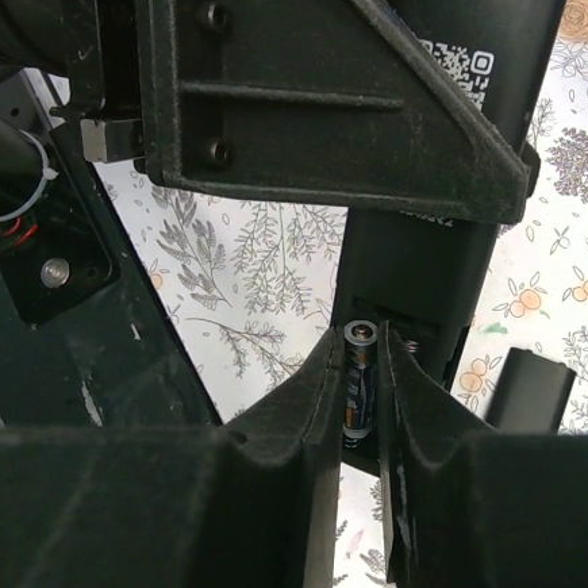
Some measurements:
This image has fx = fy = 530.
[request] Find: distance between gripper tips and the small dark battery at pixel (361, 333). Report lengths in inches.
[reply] 0.2 in
